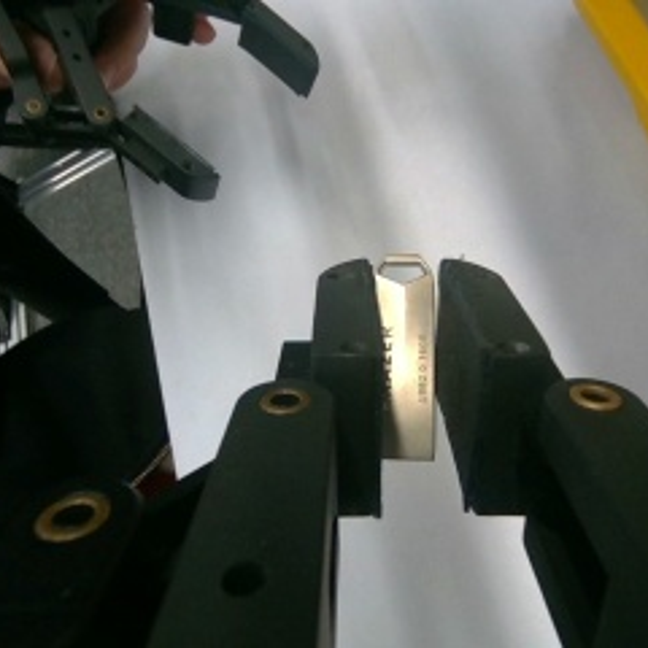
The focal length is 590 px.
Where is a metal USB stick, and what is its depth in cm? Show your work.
Position in the image: (406, 365)
Edge pixels: (406, 255), (406, 460)
Span in the image = 460 - 255 = 205 px
True span ~ 3.4 cm
Distance = focal length * true span / span in the image = 590 * 3.4 / 205 = 9.8 cm
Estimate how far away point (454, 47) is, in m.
0.312
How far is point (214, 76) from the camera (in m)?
0.370
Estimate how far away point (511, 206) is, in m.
0.275
